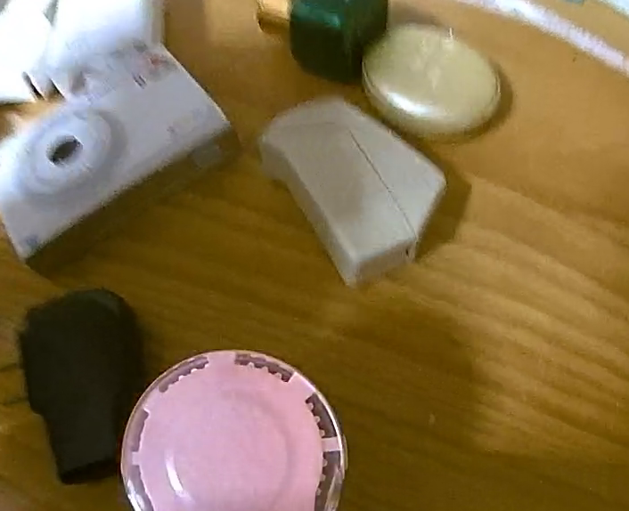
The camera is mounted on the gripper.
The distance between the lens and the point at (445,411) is 16.5 cm.
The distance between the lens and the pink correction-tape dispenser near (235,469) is 9.7 cm.
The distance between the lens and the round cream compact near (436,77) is 19.9 cm.
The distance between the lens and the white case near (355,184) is 17.1 cm.
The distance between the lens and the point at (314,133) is 17.9 cm.
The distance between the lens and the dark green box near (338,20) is 18.7 cm.
